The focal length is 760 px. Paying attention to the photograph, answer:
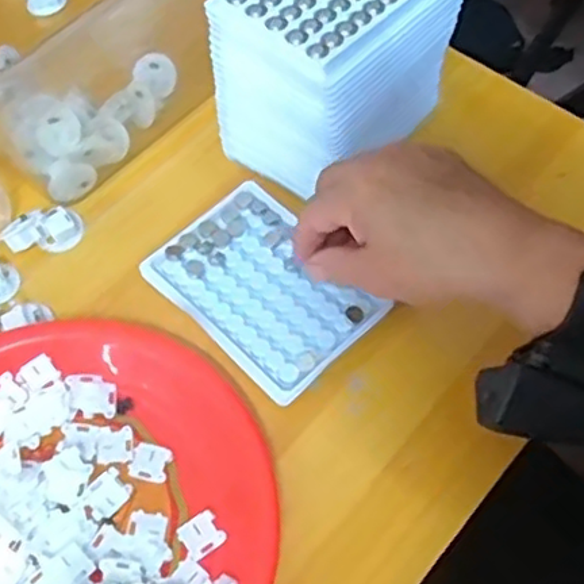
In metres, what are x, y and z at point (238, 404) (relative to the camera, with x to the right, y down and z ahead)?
(-0.030, 0.063, 0.428)

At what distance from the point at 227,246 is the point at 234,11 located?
0.467 ft

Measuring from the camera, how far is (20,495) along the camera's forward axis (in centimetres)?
40.6

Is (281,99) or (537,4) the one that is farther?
(537,4)

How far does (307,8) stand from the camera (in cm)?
42.4

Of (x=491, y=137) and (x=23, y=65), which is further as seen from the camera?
(x=491, y=137)

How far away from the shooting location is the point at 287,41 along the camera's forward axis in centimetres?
41.3

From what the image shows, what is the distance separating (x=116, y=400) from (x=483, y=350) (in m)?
0.211

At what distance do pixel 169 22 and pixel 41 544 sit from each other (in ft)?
1.181

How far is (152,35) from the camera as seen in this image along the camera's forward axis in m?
0.546

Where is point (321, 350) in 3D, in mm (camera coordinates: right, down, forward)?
(17, 35, 451)

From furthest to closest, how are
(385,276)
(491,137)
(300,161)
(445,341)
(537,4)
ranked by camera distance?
(537,4)
(491,137)
(300,161)
(445,341)
(385,276)

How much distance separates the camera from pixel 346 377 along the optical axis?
1.486 feet

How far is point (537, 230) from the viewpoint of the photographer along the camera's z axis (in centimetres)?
36.2

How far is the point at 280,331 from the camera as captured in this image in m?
0.457

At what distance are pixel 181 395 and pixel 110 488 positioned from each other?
0.064m

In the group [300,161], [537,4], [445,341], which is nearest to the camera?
[445,341]

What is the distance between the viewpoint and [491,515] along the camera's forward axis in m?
0.567

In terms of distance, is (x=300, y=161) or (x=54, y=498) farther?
(x=300, y=161)

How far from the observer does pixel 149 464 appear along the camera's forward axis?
0.426 meters

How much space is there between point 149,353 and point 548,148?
0.329 m

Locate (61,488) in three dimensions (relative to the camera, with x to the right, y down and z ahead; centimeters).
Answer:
(-12.5, 10.7, 41.2)

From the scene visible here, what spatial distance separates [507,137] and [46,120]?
0.334 metres
